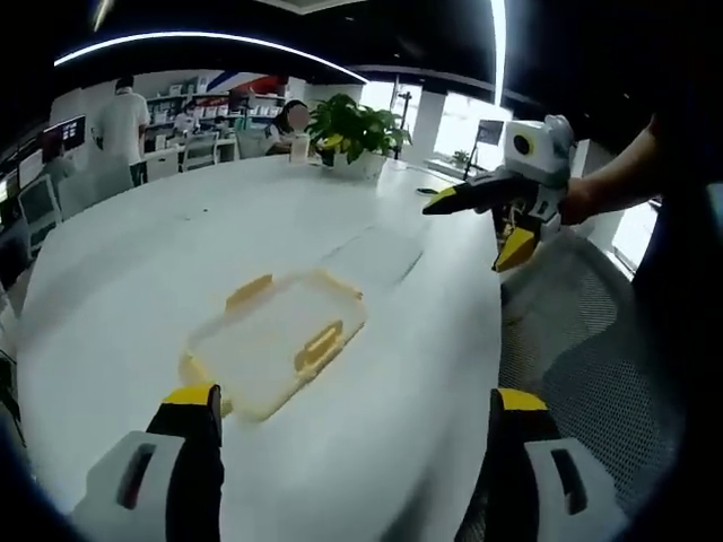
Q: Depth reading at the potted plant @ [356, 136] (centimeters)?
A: 71.9
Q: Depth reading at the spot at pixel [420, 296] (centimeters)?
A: 31.4
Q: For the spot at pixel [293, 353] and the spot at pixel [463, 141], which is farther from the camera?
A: spot at pixel [463, 141]
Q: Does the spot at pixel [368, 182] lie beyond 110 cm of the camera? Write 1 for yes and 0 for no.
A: 0
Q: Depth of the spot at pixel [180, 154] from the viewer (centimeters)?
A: 201.0
